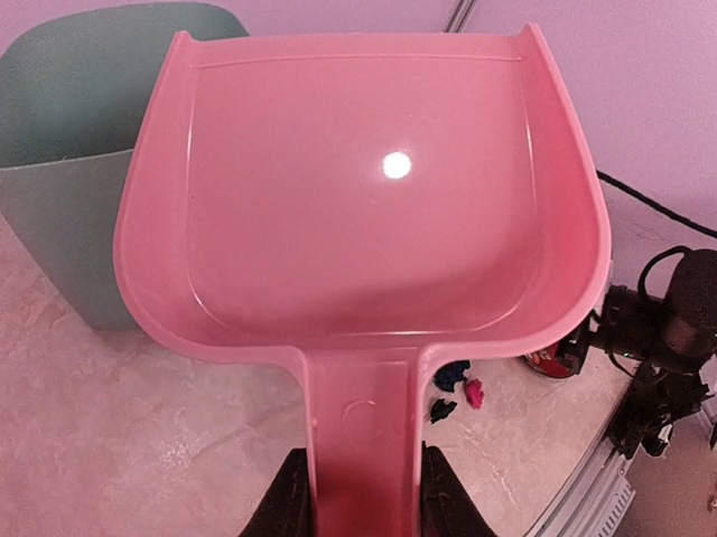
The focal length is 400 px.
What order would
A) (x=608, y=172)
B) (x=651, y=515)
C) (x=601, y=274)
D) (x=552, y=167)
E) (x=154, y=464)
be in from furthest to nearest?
(x=608, y=172) > (x=651, y=515) > (x=154, y=464) > (x=552, y=167) > (x=601, y=274)

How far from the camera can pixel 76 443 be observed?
0.953ft

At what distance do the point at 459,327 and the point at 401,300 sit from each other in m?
0.020

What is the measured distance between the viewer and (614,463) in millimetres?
449

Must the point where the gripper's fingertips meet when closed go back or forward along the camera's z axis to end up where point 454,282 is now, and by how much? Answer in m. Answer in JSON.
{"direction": "forward", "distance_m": 0.026}

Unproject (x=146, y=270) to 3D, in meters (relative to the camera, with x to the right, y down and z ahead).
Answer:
(-0.058, 0.000, 0.097)

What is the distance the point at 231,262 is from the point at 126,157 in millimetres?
111

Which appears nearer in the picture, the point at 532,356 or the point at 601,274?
the point at 601,274

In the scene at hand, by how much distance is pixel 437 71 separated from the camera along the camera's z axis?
0.130 m

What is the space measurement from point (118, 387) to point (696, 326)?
496 millimetres

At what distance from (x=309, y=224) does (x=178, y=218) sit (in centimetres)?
4.3

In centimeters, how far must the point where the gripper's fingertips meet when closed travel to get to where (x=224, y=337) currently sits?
5.1

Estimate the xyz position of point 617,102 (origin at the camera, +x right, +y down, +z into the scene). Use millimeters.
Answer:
(449, -290, 544)

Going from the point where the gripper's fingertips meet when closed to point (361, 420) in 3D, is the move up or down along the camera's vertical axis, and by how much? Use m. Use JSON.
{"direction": "up", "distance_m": 0.020}

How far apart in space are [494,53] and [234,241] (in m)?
0.118

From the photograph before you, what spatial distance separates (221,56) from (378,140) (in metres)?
0.071

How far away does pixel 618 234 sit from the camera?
2.106 feet

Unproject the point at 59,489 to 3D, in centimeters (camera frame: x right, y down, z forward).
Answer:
(-28.7, 21.1, 26.0)

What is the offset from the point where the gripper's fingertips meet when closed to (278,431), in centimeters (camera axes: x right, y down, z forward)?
(-8.2, 11.1, 27.3)

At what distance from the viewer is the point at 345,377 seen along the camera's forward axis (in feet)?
0.253

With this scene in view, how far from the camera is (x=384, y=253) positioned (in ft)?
0.401

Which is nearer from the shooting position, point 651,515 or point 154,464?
point 154,464

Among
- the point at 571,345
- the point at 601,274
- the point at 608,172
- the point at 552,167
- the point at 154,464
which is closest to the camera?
the point at 601,274

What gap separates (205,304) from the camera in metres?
0.120

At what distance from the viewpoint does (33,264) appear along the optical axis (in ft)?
1.185

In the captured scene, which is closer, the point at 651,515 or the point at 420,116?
the point at 420,116

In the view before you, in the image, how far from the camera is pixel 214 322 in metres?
0.116
